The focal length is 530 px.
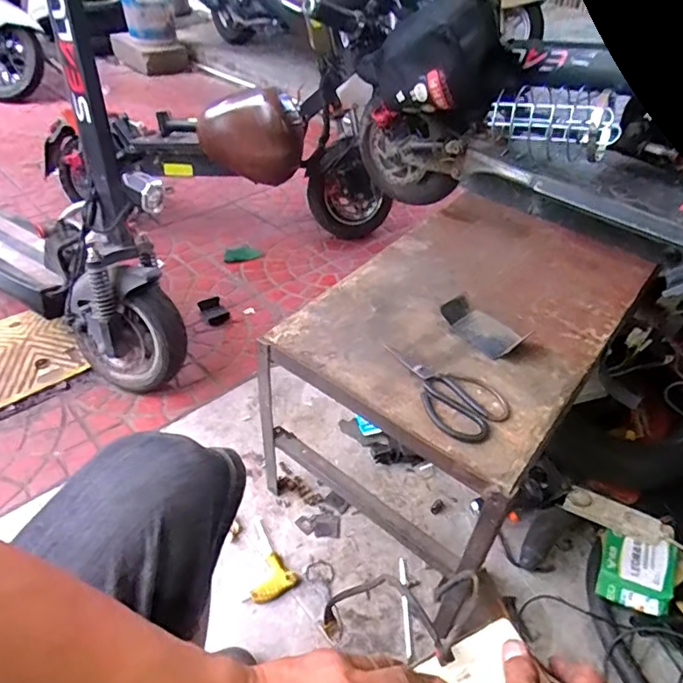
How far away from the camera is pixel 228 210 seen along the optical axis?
168.2 centimetres

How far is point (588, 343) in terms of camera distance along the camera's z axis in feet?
2.303

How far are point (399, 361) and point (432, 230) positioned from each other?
31.6 cm

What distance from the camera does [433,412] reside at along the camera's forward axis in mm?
599

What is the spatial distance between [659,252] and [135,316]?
91.1 cm

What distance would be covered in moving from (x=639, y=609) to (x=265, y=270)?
3.536 feet

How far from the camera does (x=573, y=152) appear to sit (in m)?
0.872

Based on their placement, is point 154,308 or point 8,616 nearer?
point 8,616

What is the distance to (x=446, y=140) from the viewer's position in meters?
0.959

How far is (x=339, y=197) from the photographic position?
1489mm

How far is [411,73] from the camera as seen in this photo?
34.09 inches

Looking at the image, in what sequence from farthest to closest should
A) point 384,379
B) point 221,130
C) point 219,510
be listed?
1. point 221,130
2. point 384,379
3. point 219,510

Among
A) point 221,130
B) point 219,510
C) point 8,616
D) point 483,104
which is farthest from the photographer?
point 221,130

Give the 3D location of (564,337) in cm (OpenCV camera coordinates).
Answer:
(29.6, -0.5, 70.6)

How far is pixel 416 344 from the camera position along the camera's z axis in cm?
67.7

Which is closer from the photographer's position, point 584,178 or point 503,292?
point 503,292

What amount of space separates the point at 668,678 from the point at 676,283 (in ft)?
1.857

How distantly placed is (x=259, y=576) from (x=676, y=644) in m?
0.632

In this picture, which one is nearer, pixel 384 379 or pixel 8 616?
pixel 8 616

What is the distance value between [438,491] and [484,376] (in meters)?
0.373

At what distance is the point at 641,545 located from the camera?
33.13 inches

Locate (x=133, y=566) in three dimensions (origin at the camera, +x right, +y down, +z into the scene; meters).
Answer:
(-0.156, 0.169, 0.399)

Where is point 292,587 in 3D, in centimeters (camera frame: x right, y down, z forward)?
(-7.4, 37.2, 80.6)
